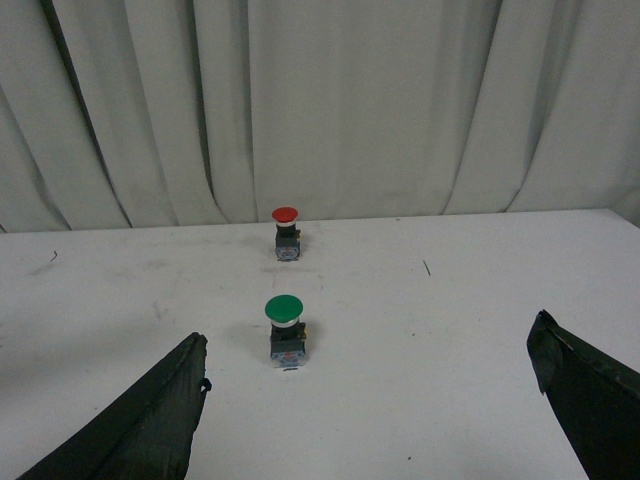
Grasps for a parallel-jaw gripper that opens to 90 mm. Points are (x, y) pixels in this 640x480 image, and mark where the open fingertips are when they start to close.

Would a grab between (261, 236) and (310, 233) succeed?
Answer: Yes

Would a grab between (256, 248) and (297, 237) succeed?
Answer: No

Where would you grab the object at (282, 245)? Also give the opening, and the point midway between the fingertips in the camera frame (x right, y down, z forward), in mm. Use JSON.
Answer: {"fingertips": [[267, 232], [305, 229]], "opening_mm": 57, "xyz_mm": [-51, -21, 596]}

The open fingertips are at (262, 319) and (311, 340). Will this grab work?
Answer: Yes

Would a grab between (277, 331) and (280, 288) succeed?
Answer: No

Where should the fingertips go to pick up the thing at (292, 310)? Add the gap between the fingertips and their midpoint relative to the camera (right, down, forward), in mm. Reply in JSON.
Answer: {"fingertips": [[257, 329], [314, 328]], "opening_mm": 59, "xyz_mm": [-36, 86, 410]}

